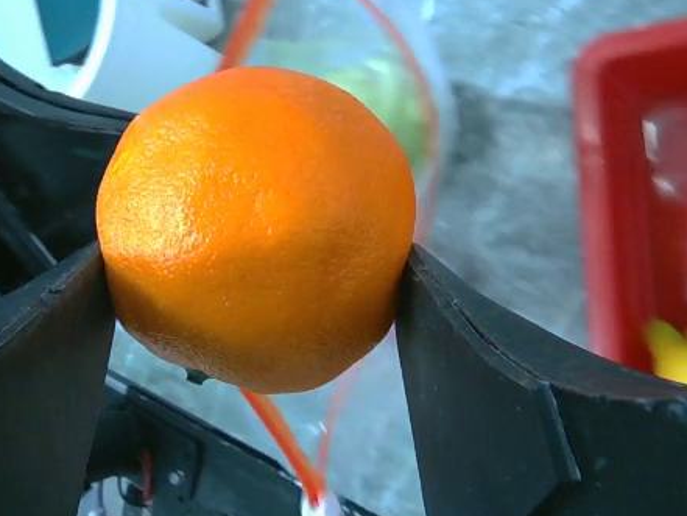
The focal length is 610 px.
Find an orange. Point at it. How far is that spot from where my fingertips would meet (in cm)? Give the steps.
Where the fingertips would meet: pixel (255, 255), depth ≈ 14.9 cm
Orange: pixel (256, 209), depth ≈ 11.5 cm
Ahead = object depth - fingertip depth = 11.5 - 14.9 = -3.4 cm
Right of the fingertips ≈ 0.1 cm
Down from the fingertips ≈ -1.3 cm
Distance = sqrt(ahead^2 + right^2 + down^2) = sqrt((-3.4)^2 + 0.1^2 + (-1.3)^2) = 3.6 cm
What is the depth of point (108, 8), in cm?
43.3
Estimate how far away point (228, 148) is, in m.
0.12
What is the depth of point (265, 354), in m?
0.12
